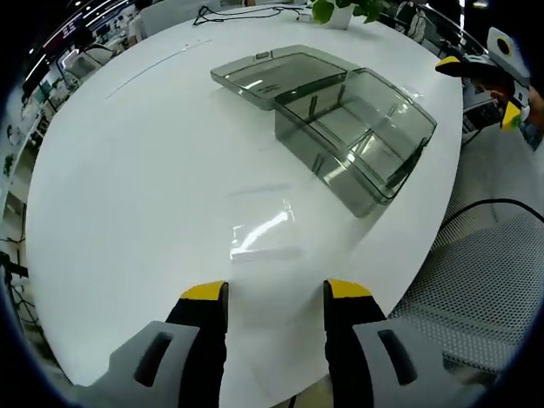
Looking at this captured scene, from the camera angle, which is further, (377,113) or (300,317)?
(377,113)

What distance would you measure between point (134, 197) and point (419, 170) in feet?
1.021

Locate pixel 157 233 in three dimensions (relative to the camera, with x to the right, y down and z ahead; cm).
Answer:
(-9.8, 2.6, 13.3)

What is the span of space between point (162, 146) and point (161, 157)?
1.5 cm

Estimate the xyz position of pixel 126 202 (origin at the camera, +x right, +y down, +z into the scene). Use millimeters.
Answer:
(-147, -1, 143)

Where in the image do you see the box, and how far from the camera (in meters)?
[357,132], 0.174 meters

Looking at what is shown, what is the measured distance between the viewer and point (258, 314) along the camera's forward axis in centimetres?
11.4

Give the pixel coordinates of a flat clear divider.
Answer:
(265,234)

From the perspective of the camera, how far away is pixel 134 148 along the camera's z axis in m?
0.167

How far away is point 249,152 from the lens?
6.38 inches

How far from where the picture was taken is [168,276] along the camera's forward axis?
0.121 metres

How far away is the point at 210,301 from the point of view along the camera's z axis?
0.080 meters

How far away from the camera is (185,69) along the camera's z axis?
9.14 inches

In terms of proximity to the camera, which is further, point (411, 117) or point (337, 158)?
point (411, 117)

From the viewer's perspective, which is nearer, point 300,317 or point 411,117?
point 300,317

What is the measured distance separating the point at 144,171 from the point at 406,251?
266 mm

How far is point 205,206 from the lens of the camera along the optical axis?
14.3 cm

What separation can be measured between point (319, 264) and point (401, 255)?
79 millimetres

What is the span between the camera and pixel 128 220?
13.6 centimetres
